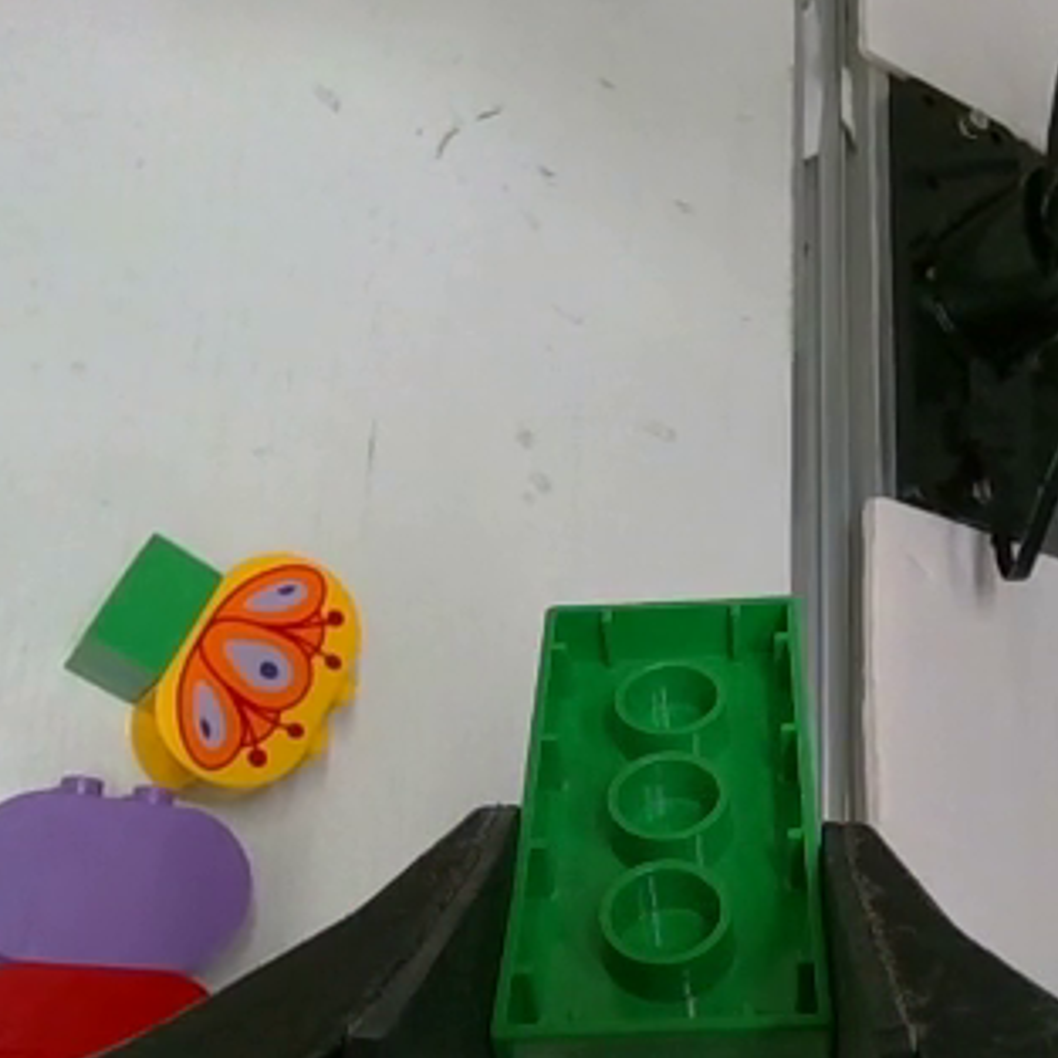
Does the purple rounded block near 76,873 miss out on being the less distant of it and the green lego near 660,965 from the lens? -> yes
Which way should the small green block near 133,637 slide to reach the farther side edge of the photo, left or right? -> right
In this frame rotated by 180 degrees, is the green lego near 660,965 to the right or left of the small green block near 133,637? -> left
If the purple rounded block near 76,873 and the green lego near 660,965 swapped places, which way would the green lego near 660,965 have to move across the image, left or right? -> left
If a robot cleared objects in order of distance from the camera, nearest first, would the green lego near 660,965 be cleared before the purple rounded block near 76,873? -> yes
